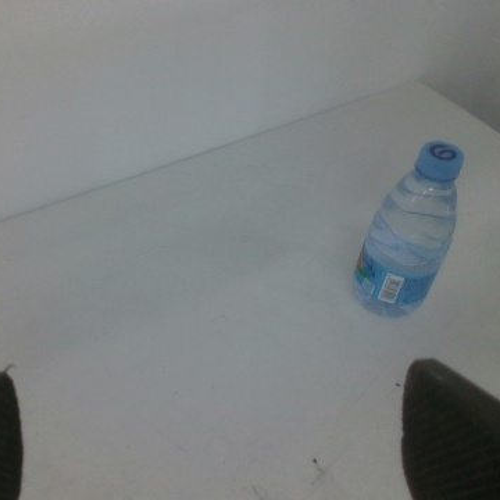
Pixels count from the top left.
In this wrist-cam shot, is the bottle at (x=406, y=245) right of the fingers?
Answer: Yes
